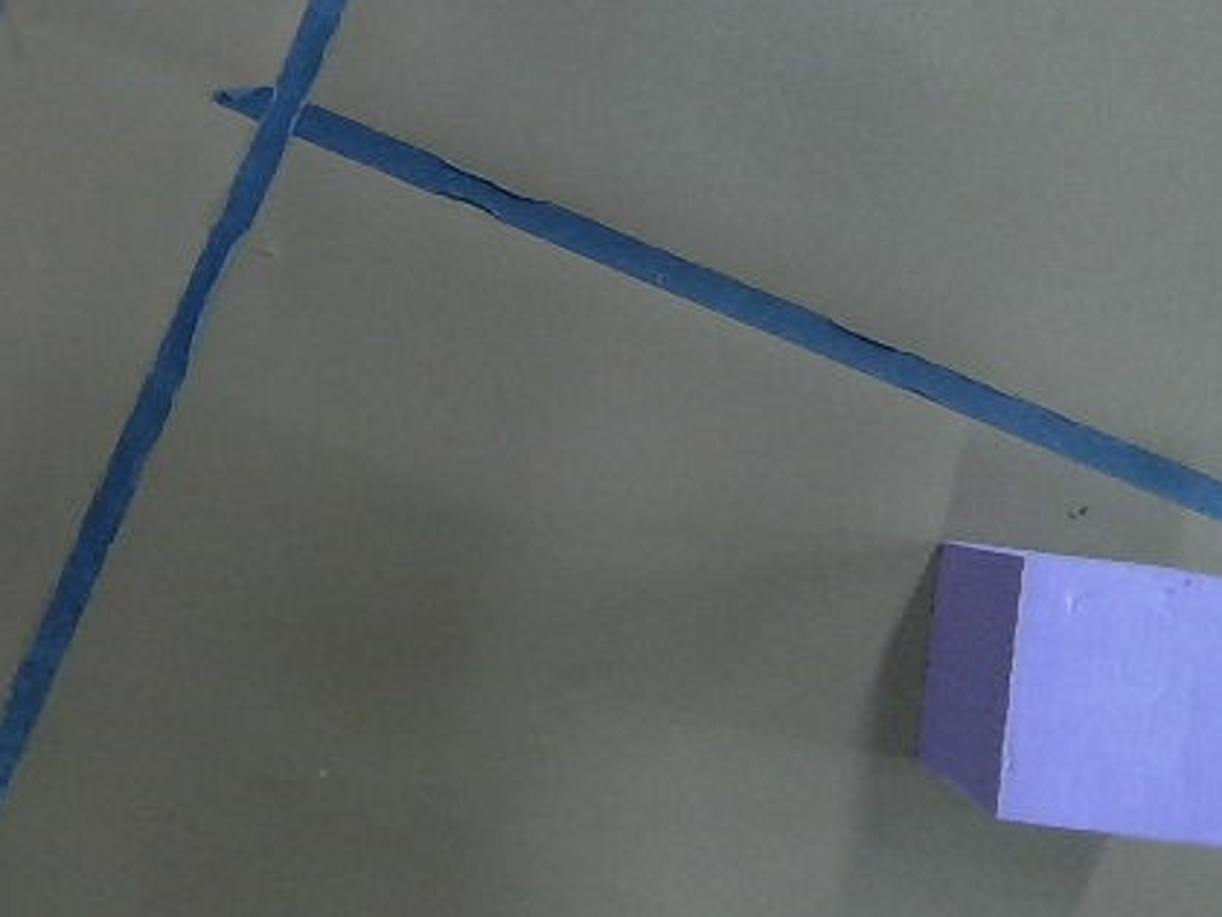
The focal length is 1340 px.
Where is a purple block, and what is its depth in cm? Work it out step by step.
Pixel: (1098, 691)
Opposite edges: (1083, 828), (1117, 562)
Size in the image = sqrt((1117 - 1083)^2 + (828 - 562)^2) = 268 px
True size ≈ 6.0 cm
Depth = focal length * true size / size in the image = 1340 * 6.0 / 268 = 30.0 cm
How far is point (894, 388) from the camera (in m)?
0.362
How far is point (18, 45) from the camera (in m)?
0.367
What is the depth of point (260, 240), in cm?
36.5
